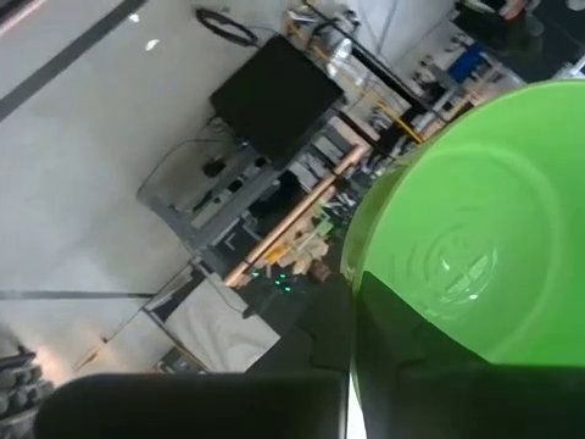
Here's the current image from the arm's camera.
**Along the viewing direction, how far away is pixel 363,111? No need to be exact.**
Around 3.5 meters

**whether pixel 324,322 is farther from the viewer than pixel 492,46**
No

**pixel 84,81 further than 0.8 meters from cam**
Yes

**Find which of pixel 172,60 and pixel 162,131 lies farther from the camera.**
Pixel 162,131

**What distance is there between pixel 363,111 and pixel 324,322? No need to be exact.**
Around 3.7 meters

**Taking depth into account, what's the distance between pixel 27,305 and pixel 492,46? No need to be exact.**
Around 5.2 meters

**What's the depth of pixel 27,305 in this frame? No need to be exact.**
Around 2.6 meters

